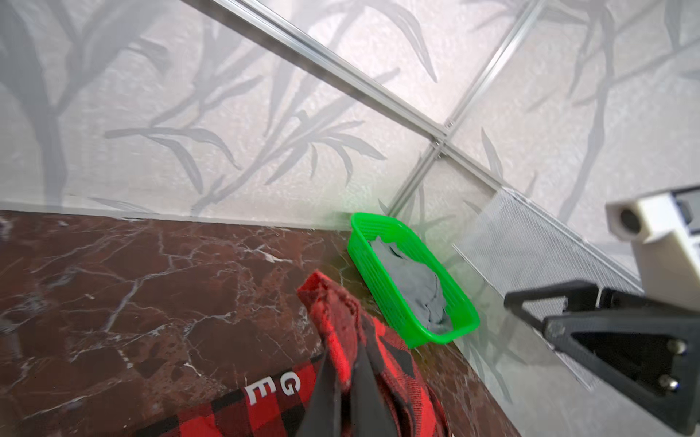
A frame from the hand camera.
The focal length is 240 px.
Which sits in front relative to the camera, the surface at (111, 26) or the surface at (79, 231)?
The surface at (111, 26)
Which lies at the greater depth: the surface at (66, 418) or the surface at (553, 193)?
The surface at (553, 193)
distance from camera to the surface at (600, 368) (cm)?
16cm
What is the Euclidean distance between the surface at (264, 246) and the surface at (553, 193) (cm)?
69cm
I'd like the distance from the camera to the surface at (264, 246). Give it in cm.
57cm
